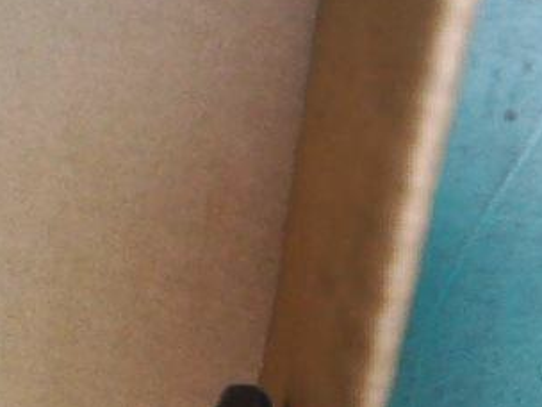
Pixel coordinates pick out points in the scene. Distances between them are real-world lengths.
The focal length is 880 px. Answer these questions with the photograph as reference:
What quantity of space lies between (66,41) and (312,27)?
0.158 ft

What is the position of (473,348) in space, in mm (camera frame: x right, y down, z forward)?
(41, 29, 176)

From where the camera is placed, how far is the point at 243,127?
0.564 feet

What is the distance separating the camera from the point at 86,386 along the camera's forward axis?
185 mm

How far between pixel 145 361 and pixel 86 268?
0.075 ft

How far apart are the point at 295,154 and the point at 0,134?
0.060m

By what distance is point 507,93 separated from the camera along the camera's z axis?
0.548 ft

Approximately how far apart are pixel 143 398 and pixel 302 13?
0.279 ft

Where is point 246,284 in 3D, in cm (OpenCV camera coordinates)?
(-0.5, 1.6, 17.7)

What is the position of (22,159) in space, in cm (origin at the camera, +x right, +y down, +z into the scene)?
(-5.0, -0.9, 17.8)

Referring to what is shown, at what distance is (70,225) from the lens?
180mm

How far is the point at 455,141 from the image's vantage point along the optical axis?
0.170 m

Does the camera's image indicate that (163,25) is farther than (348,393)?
Yes

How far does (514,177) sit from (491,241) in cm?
1.3

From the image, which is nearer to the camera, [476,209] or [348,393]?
[348,393]

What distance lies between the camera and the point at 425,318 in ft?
0.578

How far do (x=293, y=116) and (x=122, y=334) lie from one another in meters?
0.058

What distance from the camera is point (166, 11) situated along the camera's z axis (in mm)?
170

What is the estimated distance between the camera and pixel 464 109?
0.553 feet

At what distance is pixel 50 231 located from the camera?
0.592 feet

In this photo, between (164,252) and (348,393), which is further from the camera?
(164,252)
